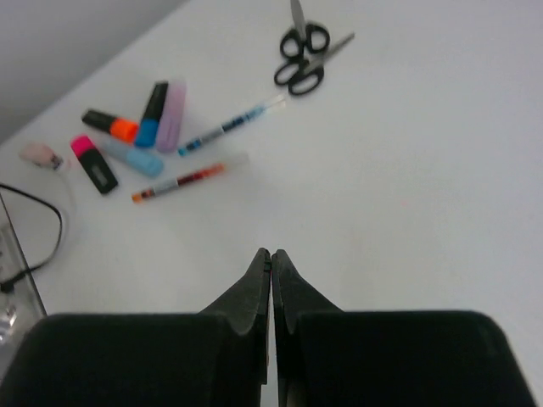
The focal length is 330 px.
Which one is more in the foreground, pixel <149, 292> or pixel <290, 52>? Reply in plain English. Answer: Pixel <149, 292>, I think.
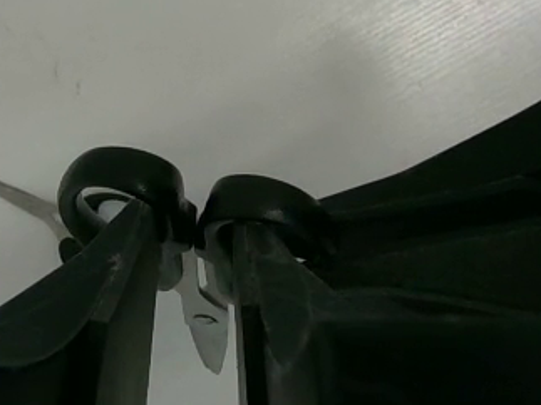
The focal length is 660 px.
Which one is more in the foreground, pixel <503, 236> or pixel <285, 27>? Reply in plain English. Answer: Pixel <503, 236>, I think.
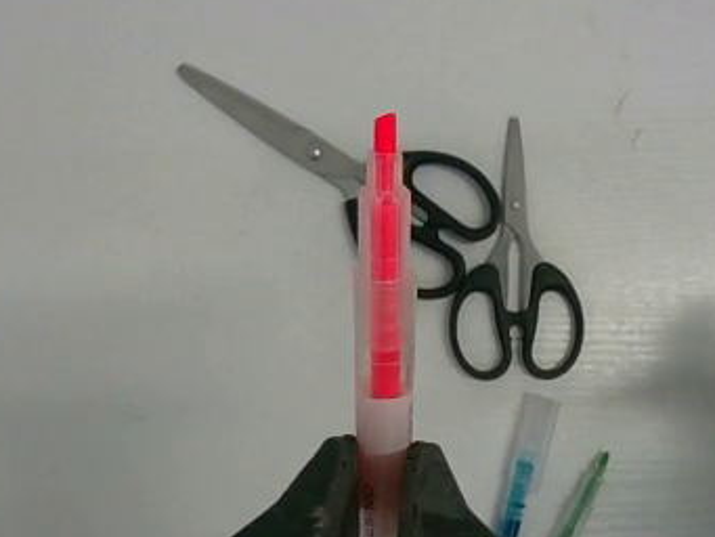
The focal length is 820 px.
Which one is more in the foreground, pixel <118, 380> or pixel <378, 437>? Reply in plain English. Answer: Pixel <378, 437>, I think.
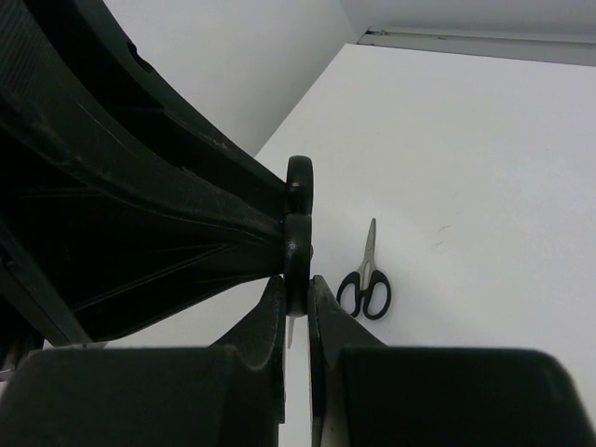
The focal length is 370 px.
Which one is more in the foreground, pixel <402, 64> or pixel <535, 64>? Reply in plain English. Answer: Pixel <535, 64>, I think.
